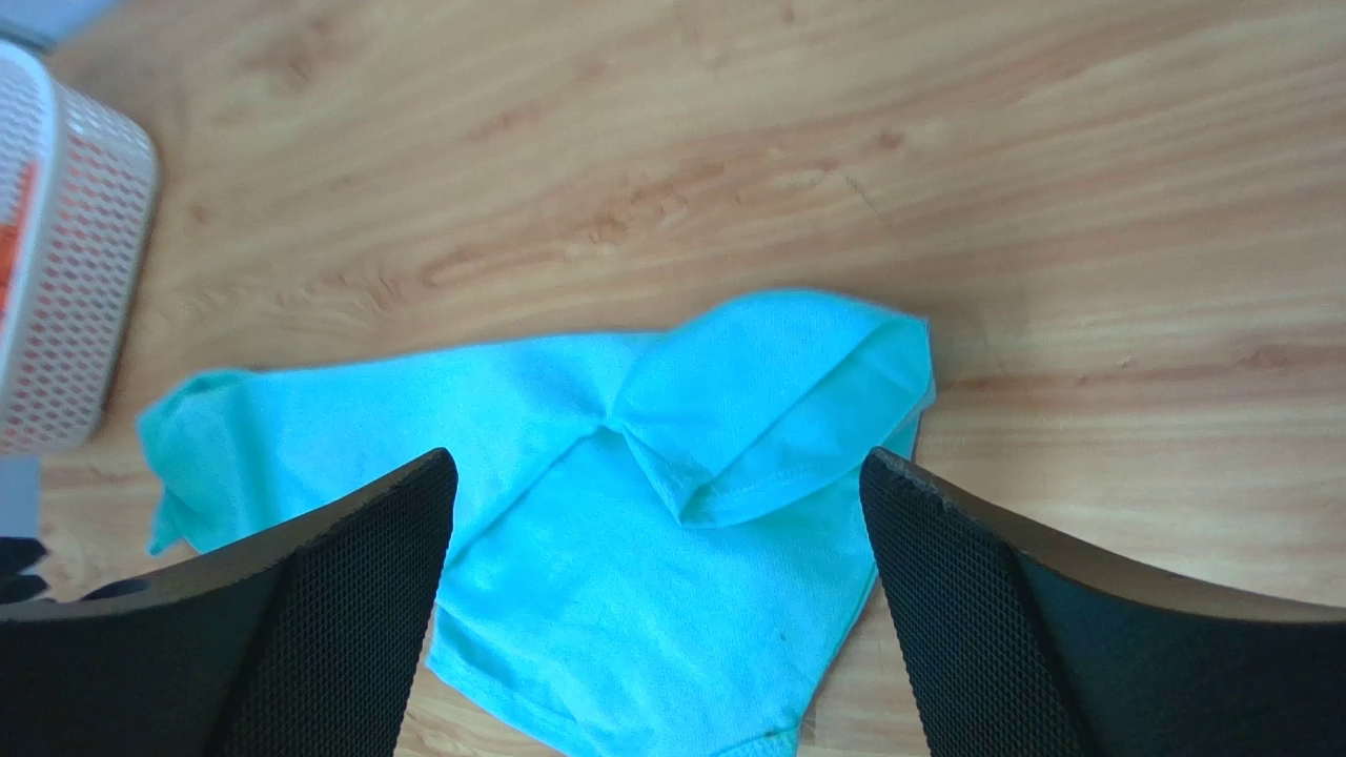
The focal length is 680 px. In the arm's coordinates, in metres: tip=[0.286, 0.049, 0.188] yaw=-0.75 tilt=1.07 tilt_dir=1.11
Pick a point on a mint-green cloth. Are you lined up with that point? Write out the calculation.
Mint-green cloth: pixel (656, 581)
Going straight down, the gripper lands at: (837, 454)
Error right in the picture ≈ -0.086 m
Error up in the picture ≈ -0.058 m
Picture right, in the arm's axes = (cos(yaw), sin(yaw)) = (cos(-0.75), sin(-0.75)) = (0.732, -0.682)
Picture up, in the arm's axes = (-sin(yaw), cos(yaw)) = (0.682, 0.732)
Move = error right * picture right + error up * picture up = -0.086 * (0.732, -0.682) + (-0.058) * (0.682, 0.732) = (-0.103, 0.016) m
New position = tip + move = (0.286, 0.049) + (-0.103, 0.016) = (0.183, 0.065) m
Distance to move = sqrt((-0.103)^2 + 0.016^2) = 0.104 m
Lined up (within 0.02 m)? 0.104 >= 0.02, so no
